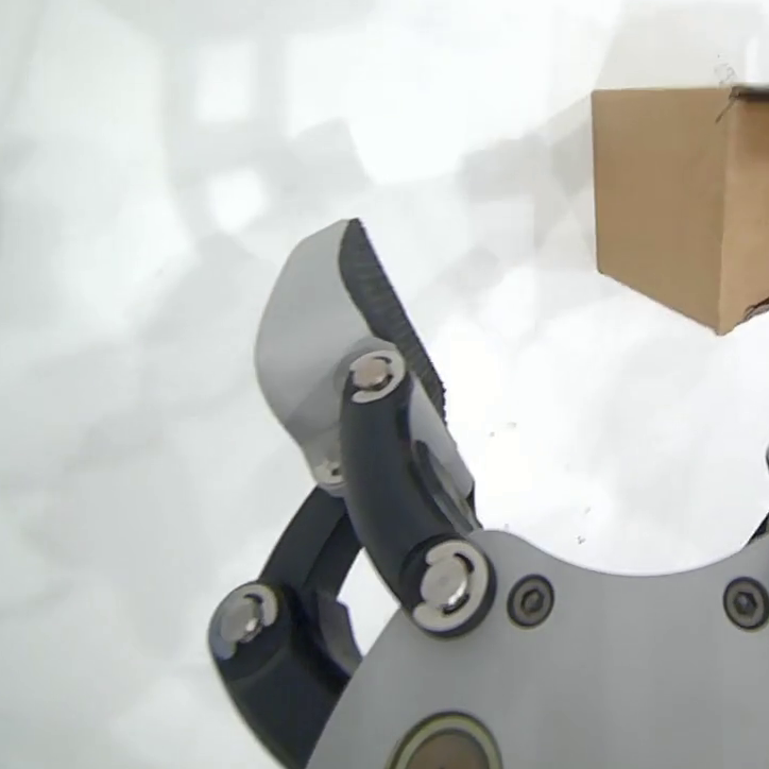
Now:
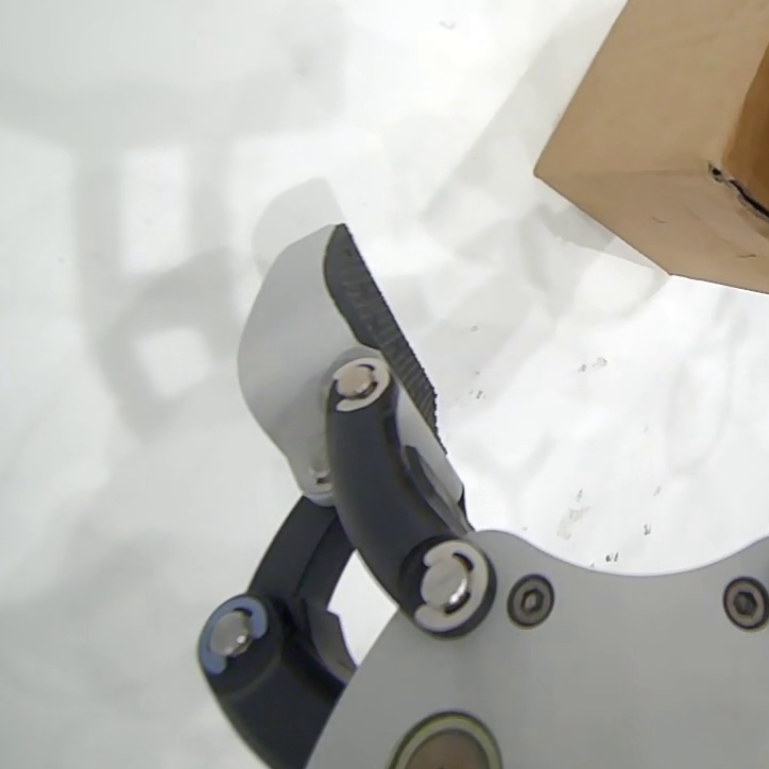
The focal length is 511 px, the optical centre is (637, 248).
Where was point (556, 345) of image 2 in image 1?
[463, 418]
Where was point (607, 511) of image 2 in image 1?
[538, 529]
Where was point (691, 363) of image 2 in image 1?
[614, 399]
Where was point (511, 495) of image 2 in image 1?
hidden
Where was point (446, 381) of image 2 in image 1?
hidden
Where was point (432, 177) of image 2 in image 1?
hidden
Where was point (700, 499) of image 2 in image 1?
[638, 503]
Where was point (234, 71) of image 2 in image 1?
[107, 287]
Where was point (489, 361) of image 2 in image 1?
hidden
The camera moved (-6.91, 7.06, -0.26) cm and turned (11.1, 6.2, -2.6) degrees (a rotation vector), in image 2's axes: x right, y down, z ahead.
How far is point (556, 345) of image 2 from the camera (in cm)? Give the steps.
In image 1: (463, 418)
Lens distortion: small
With the camera's turn undone = (463, 418) rotated by (-11.1, -6.2, 2.6) degrees = (368, 538)
Parallax in y = 538 - 345 = 193 px
Pixels from centre = 538 - 248 = 290 px
Depth = (focal length × move down - pixels from centre × move ahead) / parallax = (511 × 7.06 - 290 × (-0.26)) / 193 = (3607.66 - (-75.4)) / 193 = 3683.06 / 193 = 19.1 cm
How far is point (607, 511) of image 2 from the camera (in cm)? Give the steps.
In image 1: (538, 529)
Lens distortion: small
With the camera's turn undone = (538, 529) rotated by (-11.1, -6.2, 2.6) degrees = (442, 680)
Parallax in y = 680 - 511 = 169 px
Pixels from centre = 680 - 248 = 432 px
Depth = (focal length × move down - pixels from centre × move ahead) / parallax = (511 × 7.06 - 432 × (-0.26)) / 169 = (3607.66 - (-112.32)) / 169 = 3719.98 / 169 = 22.0 cm
